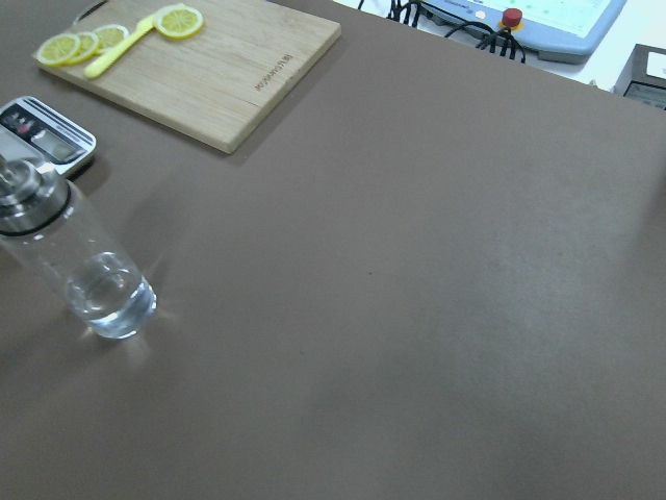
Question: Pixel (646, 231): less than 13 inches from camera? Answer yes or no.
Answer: No.

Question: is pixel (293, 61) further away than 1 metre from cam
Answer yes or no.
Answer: No.

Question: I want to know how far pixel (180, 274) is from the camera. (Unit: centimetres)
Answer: 44.7 centimetres.

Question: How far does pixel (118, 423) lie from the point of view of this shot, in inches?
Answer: 14.9 inches.

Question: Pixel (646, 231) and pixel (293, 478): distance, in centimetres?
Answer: 37.7 centimetres.

